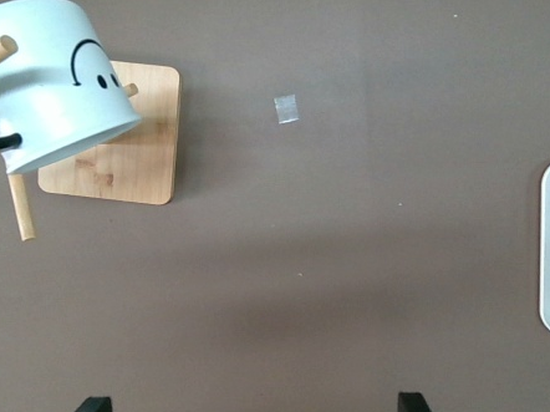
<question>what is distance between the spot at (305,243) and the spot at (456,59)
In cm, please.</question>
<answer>27.4 cm</answer>
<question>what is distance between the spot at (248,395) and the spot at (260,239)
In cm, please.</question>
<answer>20.3 cm</answer>
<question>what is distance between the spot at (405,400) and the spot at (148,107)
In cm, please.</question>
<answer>50.0 cm</answer>
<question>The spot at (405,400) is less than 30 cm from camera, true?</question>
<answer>yes</answer>
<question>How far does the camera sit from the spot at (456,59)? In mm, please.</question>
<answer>548 mm</answer>
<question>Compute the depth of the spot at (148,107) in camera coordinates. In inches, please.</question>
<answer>22.4 in</answer>
